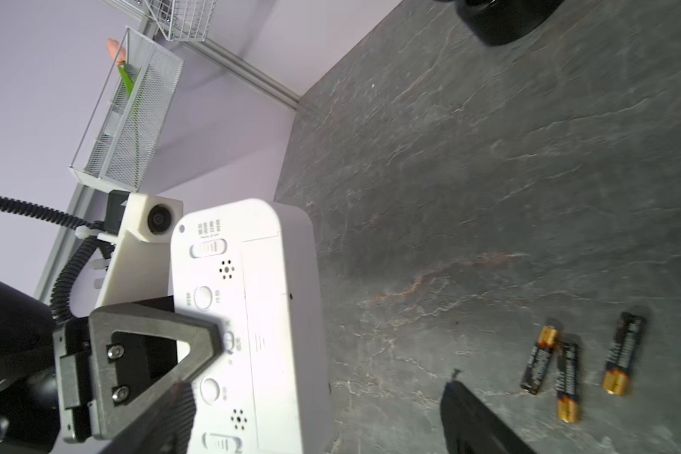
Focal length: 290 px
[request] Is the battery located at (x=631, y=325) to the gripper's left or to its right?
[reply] Right, that's it.
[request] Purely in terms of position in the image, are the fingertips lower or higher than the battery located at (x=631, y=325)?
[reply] In the image, the fingertips appear lower than the battery located at (x=631, y=325).
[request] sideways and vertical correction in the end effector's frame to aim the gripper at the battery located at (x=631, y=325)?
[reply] It's 18.0 cm right and 2.9 cm down.
